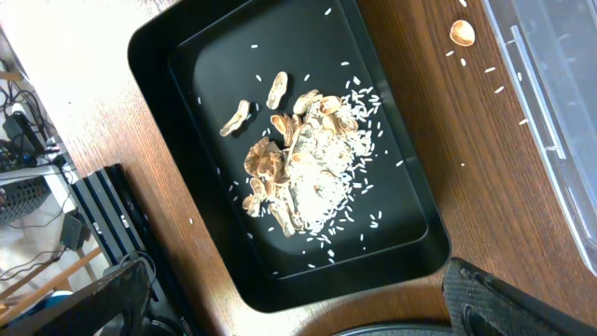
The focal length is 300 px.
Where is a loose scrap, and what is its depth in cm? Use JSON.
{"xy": [461, 34], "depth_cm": 22.5}
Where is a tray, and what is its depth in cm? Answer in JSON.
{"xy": [215, 56], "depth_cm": 27.3}
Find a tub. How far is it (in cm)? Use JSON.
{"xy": [551, 84], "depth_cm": 21.8}
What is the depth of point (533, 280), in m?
0.25
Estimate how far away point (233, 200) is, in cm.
30.1
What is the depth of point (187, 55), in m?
0.28
